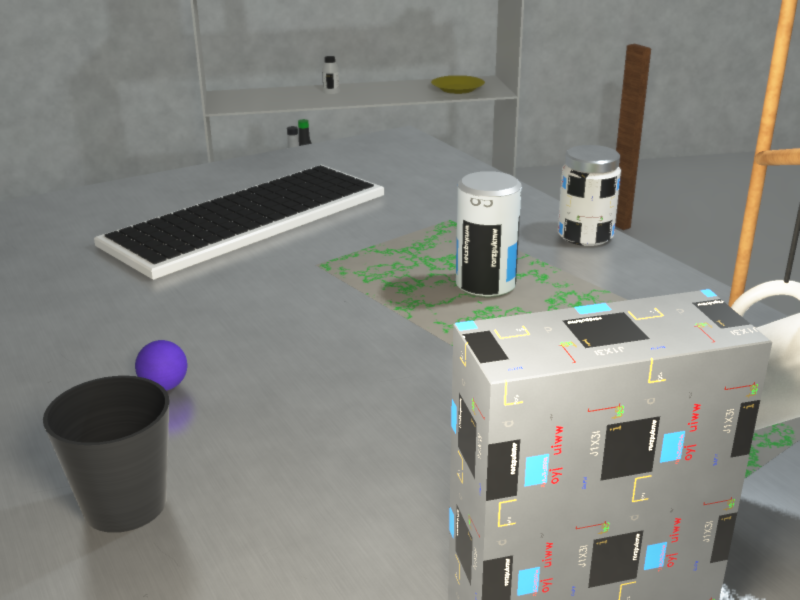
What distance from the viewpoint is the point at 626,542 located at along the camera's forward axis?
534 mm

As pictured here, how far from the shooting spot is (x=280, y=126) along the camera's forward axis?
3.563m

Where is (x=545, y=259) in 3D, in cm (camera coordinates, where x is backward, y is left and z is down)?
(-108.2, -16.9, -4.7)

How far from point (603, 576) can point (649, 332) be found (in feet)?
0.494

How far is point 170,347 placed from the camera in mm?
829

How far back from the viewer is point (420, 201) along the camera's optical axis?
1.245 m

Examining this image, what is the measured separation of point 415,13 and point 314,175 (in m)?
2.347

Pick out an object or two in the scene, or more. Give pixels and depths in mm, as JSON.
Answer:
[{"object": "jar", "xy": [589, 195], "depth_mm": 1078}, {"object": "cup", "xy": [117, 467], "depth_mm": 643}]

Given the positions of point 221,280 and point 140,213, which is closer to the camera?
point 221,280

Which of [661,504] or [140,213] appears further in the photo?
[140,213]

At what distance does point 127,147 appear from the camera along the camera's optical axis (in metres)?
3.501

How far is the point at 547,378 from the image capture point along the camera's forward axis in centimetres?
46.6

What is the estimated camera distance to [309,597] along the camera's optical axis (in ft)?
2.042

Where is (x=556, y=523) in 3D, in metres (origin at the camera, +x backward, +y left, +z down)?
(-0.514, -0.086, 0.123)

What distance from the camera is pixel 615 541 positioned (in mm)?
532

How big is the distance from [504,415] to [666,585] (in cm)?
18.1

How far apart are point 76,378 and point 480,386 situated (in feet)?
1.701
